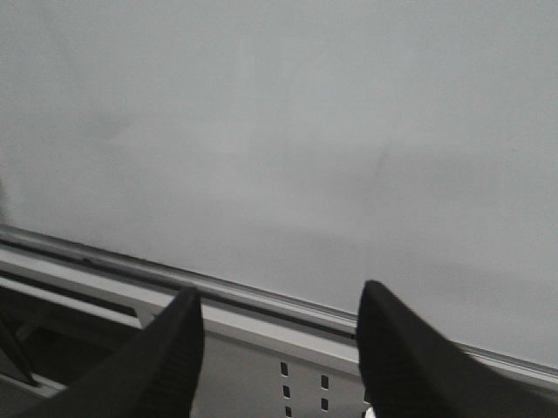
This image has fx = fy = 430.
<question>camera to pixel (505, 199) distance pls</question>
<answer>21.8 cm</answer>
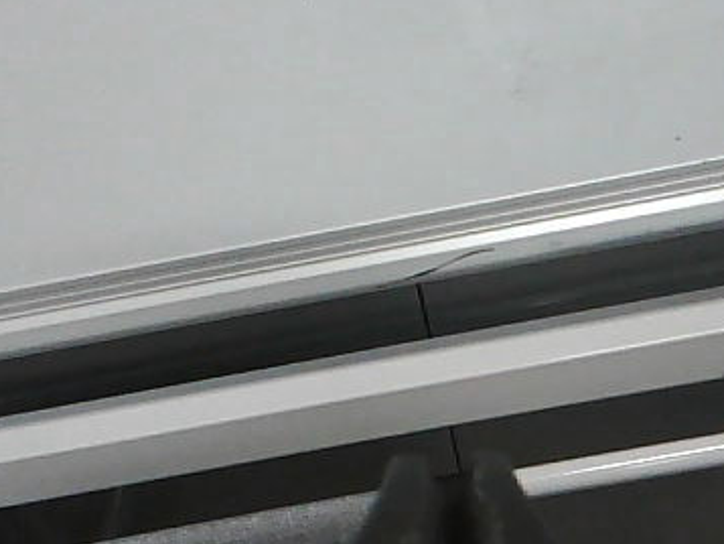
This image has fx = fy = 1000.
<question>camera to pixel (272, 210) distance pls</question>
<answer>25.4 cm</answer>
